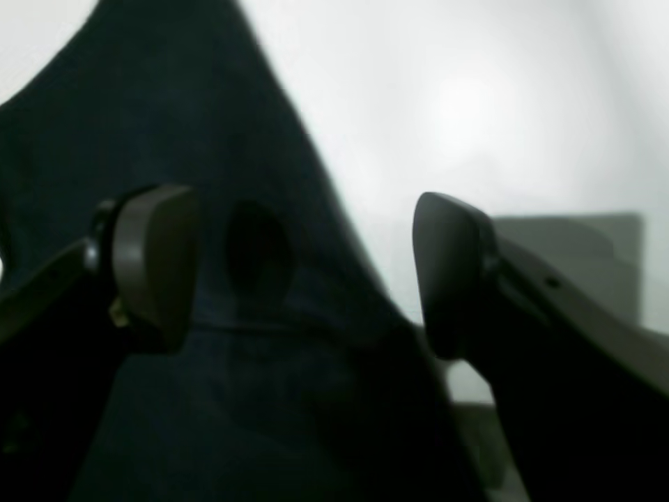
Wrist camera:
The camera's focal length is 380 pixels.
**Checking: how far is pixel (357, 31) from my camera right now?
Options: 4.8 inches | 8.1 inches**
4.8 inches

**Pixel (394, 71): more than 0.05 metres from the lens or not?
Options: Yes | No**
Yes

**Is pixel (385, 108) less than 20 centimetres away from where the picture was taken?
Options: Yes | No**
Yes

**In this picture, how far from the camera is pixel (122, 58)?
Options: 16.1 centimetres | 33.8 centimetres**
16.1 centimetres

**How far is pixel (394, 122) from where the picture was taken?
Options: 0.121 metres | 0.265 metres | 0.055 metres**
0.121 metres

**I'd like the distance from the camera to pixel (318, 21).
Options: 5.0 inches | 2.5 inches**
5.0 inches

